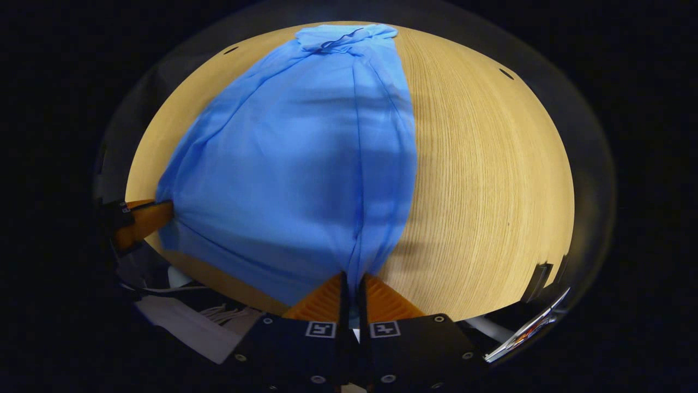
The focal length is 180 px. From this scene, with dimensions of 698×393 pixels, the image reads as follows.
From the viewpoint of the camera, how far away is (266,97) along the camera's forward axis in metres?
0.15

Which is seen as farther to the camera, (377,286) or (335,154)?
(335,154)

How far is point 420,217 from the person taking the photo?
13.7 cm

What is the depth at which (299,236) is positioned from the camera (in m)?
0.14

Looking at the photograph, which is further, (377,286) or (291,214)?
(291,214)

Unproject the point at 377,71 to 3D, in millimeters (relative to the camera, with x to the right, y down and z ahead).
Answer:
(32, -172, 149)

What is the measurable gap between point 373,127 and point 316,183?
0.08 meters

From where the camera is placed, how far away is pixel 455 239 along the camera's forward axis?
133 mm

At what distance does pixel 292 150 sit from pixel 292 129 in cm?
2.6

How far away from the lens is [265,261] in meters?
0.13

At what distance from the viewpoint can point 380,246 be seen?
13.4 centimetres

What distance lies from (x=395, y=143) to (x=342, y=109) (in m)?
0.06

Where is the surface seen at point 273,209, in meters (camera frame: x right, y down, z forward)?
(-0.065, 0.008, 0.137)

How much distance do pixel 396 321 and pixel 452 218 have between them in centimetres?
11.1

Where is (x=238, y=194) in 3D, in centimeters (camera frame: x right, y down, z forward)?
(-10.4, -0.7, 13.9)

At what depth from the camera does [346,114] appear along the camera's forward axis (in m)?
0.14

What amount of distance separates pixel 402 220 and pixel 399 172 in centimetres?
4.5

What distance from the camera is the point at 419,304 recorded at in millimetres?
129

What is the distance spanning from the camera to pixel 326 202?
0.14 metres

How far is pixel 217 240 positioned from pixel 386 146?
0.635 feet
